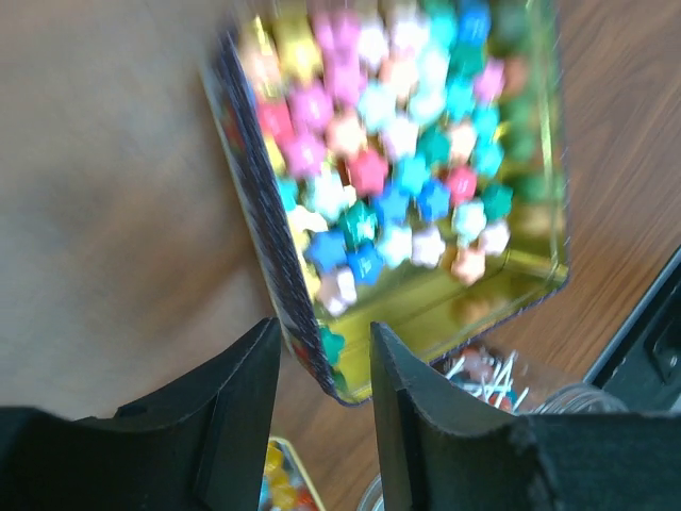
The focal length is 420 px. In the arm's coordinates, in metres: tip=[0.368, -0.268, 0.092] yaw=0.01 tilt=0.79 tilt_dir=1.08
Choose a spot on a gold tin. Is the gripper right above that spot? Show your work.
Gold tin: at (436, 314)
Where the gripper would land: (288, 300)
Gap right in the image ≈ 0.103 m
Gap up in the image ≈ -0.027 m
Image right, in the arm's axes = (cos(yaw), sin(yaw)) = (cos(0.01), sin(0.01)) = (1.000, 0.010)
Image up, in the arm's axes = (-sin(yaw), cos(yaw)) = (-0.010, 1.000)
Move = gap right × image right + gap up × image up = 0.103 × (1.000, 0.010) + (-0.027) × (-0.010, 1.000) = (0.103, -0.026) m
Goal = tip + move = (0.368, -0.268) + (0.103, -0.026) = (0.471, -0.294) m
Length of the move = √(0.103² + (-0.026)²) = 0.106 m
Lined up (within 0.02 m)? 0.106 ≥ 0.02, so no
